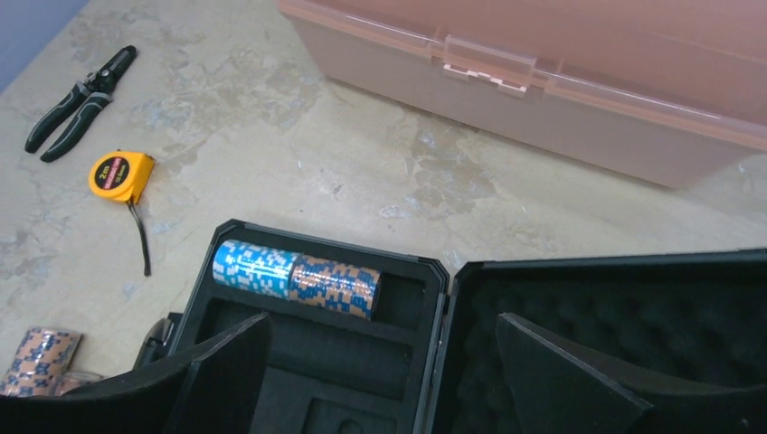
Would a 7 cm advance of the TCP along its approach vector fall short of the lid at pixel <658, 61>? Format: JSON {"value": true}
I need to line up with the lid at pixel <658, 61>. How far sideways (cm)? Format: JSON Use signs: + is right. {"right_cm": 17.6}
